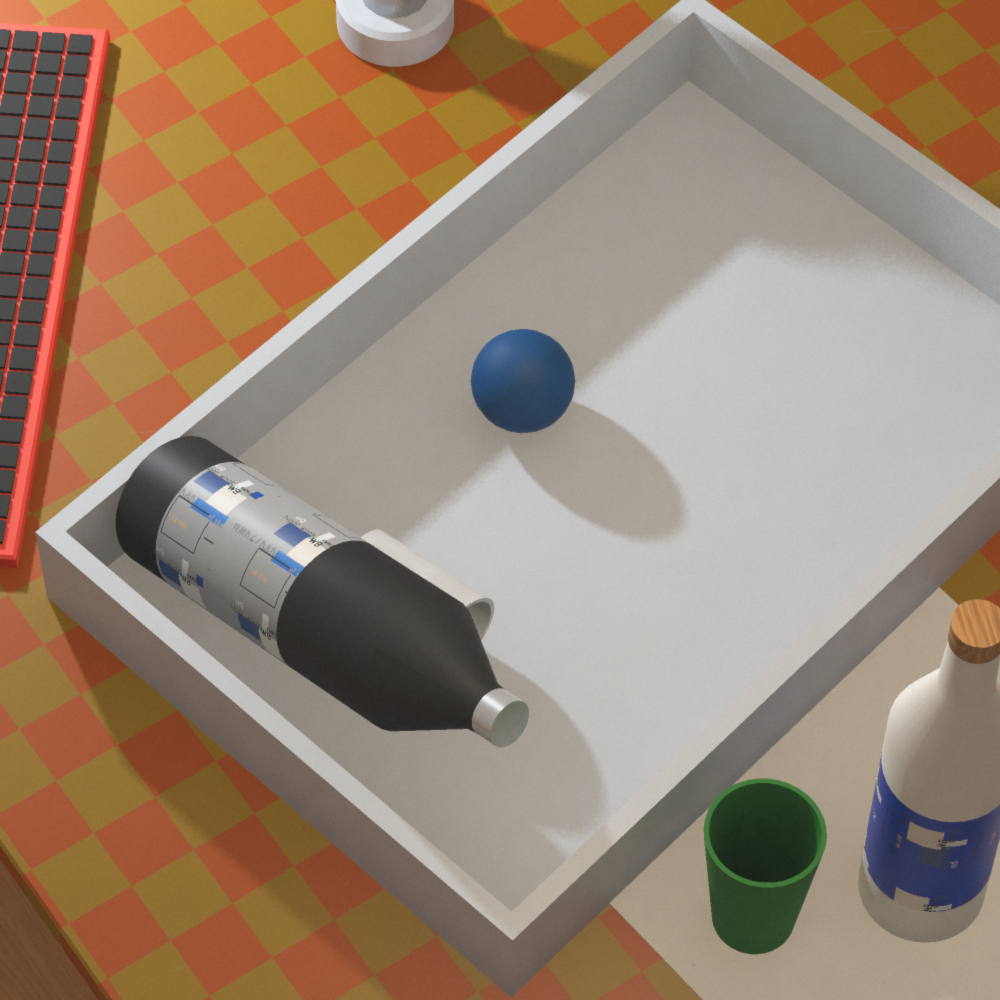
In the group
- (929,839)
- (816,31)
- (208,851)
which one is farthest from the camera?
(816,31)

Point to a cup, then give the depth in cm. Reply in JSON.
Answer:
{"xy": [762, 850], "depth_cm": 220.2}

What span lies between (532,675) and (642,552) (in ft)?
0.375

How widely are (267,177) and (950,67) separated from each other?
0.479m

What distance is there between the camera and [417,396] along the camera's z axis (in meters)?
2.421

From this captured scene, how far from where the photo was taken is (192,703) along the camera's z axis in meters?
2.268

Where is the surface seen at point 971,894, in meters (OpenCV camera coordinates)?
(0.275, 0.230, 2.175)

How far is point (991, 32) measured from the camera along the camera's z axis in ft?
8.522

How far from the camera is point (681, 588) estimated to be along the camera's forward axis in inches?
92.22

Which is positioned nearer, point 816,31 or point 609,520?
point 609,520

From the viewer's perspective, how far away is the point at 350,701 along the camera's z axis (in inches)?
85.62

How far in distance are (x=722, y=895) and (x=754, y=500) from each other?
0.325m

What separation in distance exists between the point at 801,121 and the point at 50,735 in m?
0.656

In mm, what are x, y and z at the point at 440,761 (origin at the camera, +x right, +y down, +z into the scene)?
(-36, 159, 2273)

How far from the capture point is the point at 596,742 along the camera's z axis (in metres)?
2.281

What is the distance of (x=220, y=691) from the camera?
2.217m

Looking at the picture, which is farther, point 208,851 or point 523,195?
point 523,195

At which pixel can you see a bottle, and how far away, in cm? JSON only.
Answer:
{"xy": [312, 593], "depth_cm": 218.5}

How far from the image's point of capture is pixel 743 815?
217.1 cm
